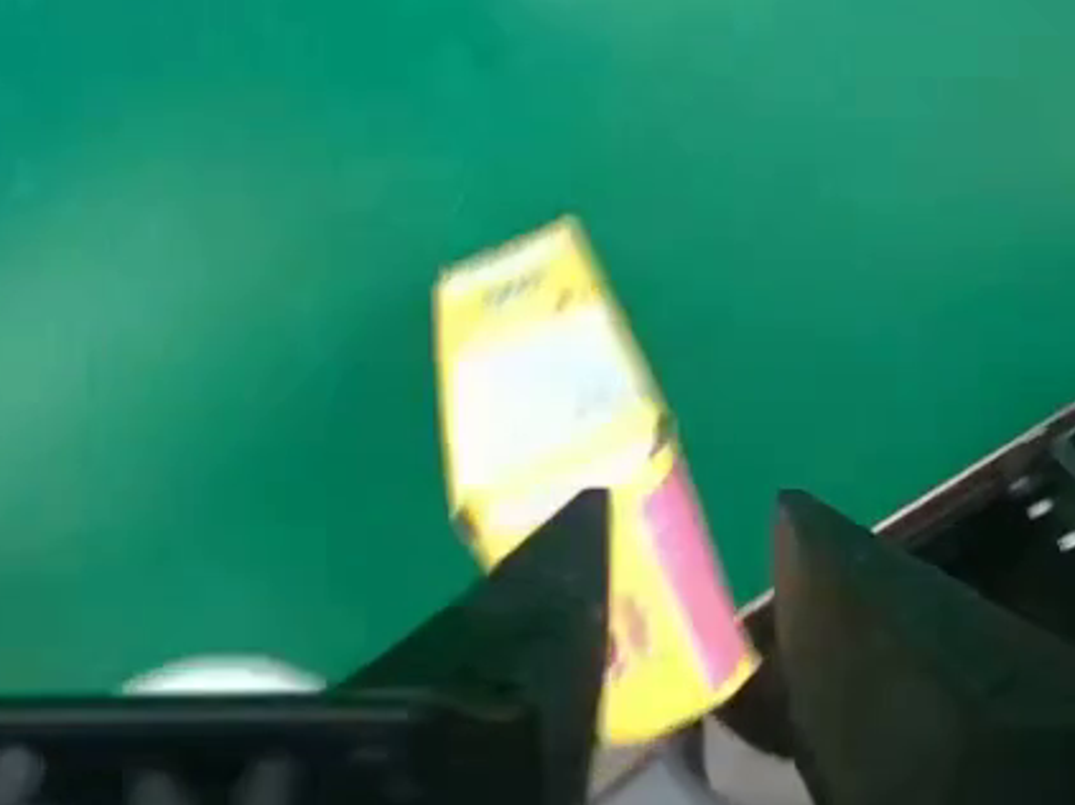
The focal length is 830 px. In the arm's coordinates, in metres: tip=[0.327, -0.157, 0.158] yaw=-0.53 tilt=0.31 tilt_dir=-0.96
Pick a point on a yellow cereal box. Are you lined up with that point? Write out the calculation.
Yellow cereal box: at (556, 424)
Going straight down, the gripper lands at: (503, 205)
Offset right in the image ≈ -0.006 m (measured parallel to the ground, though from here the point appears right of the landing spot)
Offset up in the image ≈ -0.019 m
Image right, in the arm's axes = (cos(yaw), sin(yaw)) = (cos(-0.53), sin(-0.53)) = (0.863, -0.506)
Image up, in the arm's axes = (-sin(yaw), cos(yaw)) = (0.506, 0.863)
Move = offset right × image right + offset up × image up = -0.006 × (0.863, -0.506) + (-0.019) × (0.506, 0.863) = (-0.015, -0.013) m
New position = tip + move = (0.327, -0.157) + (-0.015, -0.013) = (0.312, -0.170) m
Distance to move = √((-0.015)² + (-0.013)²) = 0.01985 m
Lined up (within 0.02 m)? 0.01985 < 0.02, so yes
